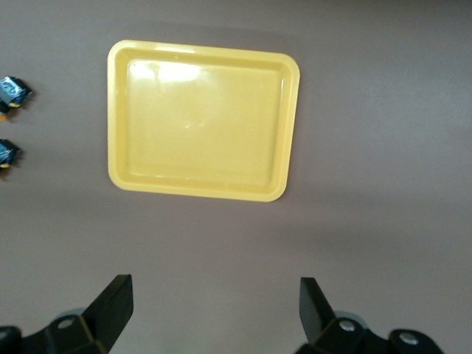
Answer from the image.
In the pointing direction, the distance still to close between the jaws and the yellow tray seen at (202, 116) is 39.1 cm.
Getting the TCP in line with the yellow tray takes 5.2 cm to the left and 13.2 cm up.
